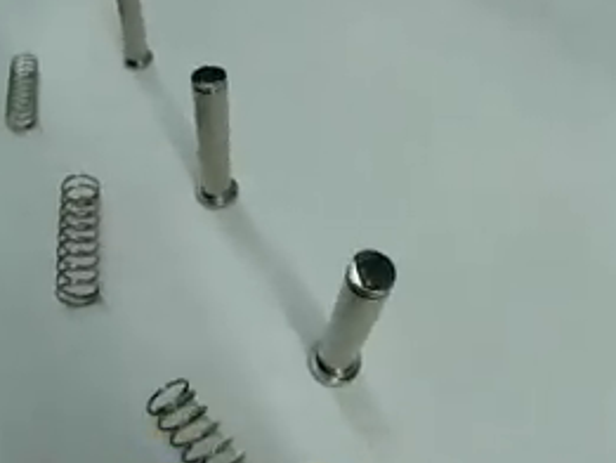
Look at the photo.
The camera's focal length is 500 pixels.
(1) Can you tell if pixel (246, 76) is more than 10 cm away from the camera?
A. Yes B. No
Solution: A
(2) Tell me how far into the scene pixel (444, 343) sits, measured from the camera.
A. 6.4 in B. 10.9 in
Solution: A
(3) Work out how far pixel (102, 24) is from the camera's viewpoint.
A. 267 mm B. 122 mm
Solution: A
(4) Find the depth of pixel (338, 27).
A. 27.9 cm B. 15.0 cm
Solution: A
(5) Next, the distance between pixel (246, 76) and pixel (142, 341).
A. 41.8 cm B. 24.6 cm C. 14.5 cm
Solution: C
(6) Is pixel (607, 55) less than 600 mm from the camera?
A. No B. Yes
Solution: B
